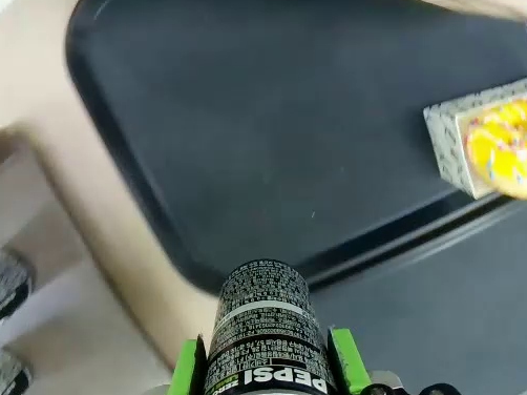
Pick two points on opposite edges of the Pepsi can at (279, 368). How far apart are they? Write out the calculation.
Physical span ≈ 4.1 cm
Edge pixels: (206, 371), (329, 367)
Apparent span = √((329 − 206)² + (371 − 367)²) = 123 px
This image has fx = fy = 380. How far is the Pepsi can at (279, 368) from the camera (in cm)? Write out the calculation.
Depth = focal length × physical span / apparent span = 380 × 4.1 / 123 = 12.7 cm
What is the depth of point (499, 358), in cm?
32.1
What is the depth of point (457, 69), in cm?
22.0
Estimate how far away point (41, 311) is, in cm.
31.5
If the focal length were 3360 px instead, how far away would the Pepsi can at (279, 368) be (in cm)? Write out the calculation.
Depth = focal length × physical span / apparent span = 3360 × 4.1 / 123 = 112.0 cm
